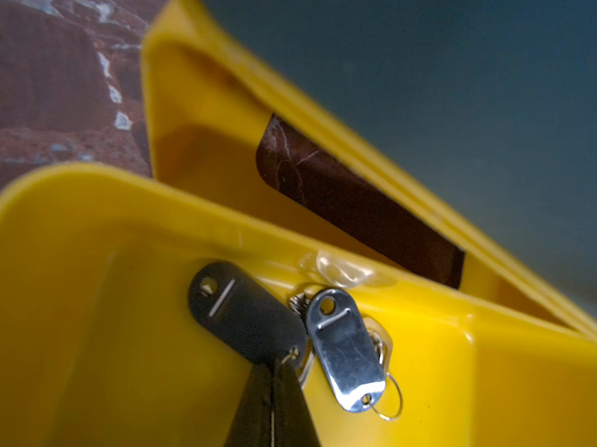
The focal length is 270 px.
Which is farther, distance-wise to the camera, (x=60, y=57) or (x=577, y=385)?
(x=577, y=385)

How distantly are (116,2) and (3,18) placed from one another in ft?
0.118

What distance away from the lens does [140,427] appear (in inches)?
3.13

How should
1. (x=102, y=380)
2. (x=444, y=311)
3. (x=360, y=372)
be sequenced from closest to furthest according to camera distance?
(x=102, y=380)
(x=360, y=372)
(x=444, y=311)

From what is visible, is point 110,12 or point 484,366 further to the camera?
point 484,366

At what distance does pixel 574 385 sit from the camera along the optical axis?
121 millimetres

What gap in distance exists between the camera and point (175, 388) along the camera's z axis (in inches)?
3.37

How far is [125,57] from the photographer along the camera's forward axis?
0.096 meters

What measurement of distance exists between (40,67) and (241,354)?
11.3cm

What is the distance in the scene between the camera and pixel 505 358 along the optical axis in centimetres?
14.2

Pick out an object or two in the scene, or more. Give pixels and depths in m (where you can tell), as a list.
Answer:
- black-tagged keys [243, 314]: 0.096 m
- bottom drawer [74, 184]

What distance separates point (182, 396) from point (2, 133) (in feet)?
0.315

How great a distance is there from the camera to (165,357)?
0.085m

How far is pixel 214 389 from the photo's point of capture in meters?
0.091

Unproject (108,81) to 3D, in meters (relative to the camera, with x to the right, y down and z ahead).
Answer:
(-0.069, -0.048, 0.092)

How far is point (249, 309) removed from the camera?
9.7 centimetres

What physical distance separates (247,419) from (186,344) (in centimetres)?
3.4

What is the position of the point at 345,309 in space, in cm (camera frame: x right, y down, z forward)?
(1.8, 3.2, 11.2)
